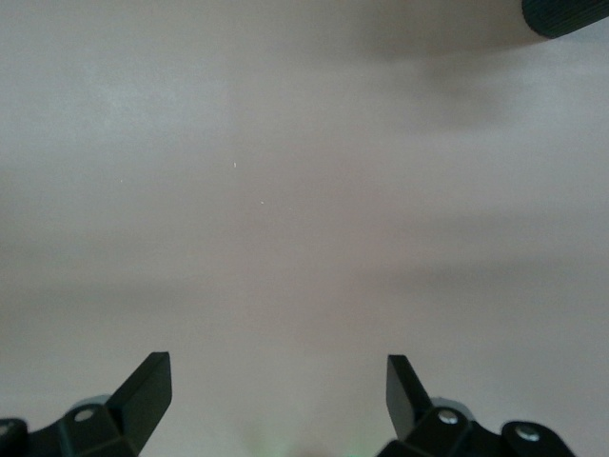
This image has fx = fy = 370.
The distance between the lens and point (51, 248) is 57cm.
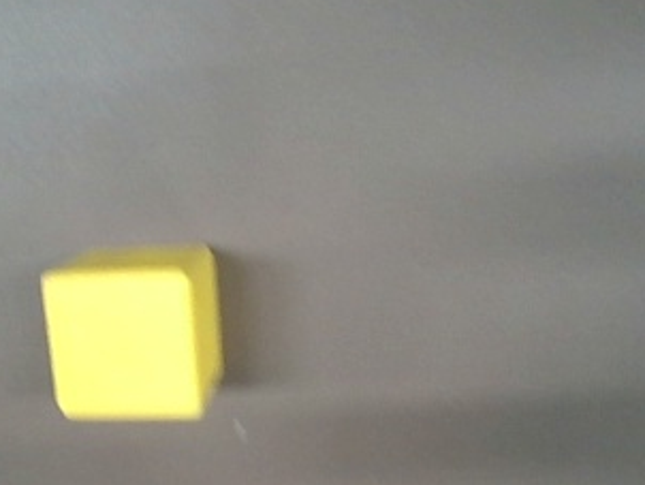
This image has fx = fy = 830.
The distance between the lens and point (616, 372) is 32cm.
